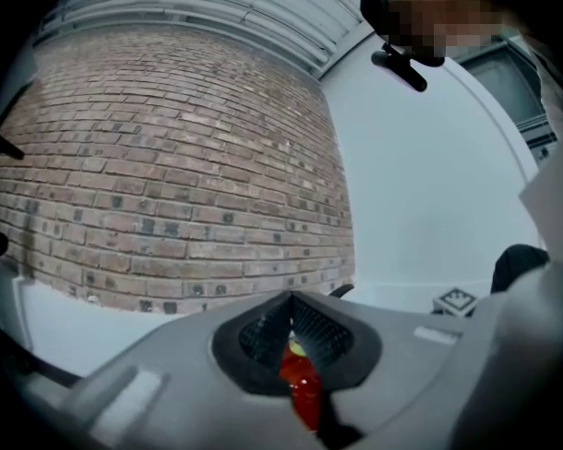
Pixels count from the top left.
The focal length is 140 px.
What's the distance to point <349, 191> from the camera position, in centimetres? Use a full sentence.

From the lens, point <349, 191> is about 91.7 centimetres away.

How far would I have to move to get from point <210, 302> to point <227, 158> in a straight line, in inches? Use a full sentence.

A straight line from point <210, 302> to point <227, 158> would be 20.5 inches long.

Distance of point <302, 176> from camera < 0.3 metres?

no

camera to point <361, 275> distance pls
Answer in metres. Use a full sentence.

Point <361, 275> lies at roughly 0.779 metres from the camera.

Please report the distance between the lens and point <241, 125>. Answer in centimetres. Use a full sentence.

From the viewpoint of this photo, point <241, 125> is 54.9 centimetres away.

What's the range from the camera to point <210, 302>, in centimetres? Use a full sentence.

Seen from the camera, point <210, 302> lies at a depth of 38.1 centimetres.

